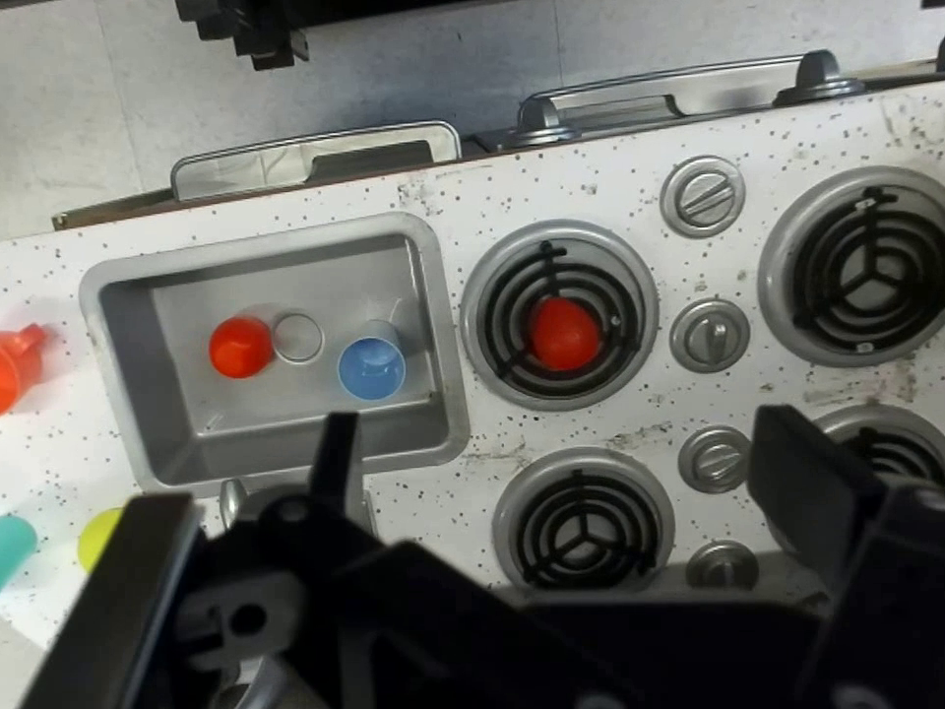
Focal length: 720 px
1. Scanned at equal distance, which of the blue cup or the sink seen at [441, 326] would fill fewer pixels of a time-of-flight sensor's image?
The blue cup
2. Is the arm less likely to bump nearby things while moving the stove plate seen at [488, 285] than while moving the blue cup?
No
